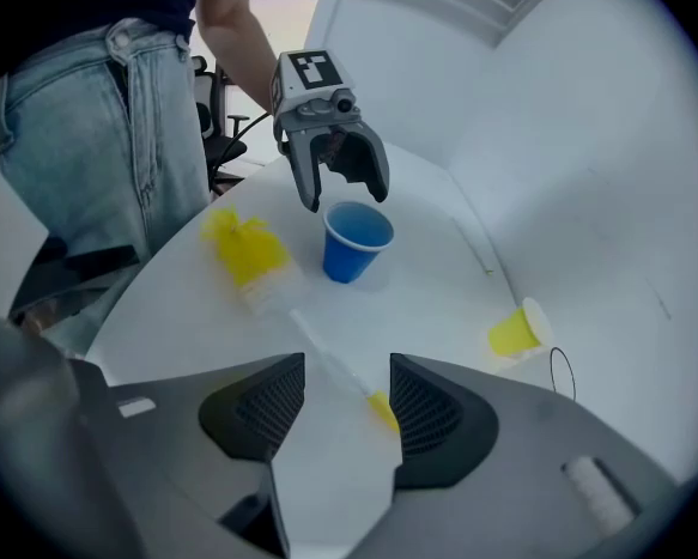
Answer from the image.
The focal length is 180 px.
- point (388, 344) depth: 7.5 inches
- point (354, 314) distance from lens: 7.8 inches
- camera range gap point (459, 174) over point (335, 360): 20.8 inches
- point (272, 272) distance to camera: 7.7 inches
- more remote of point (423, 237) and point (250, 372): point (423, 237)
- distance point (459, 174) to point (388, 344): 35.1 inches
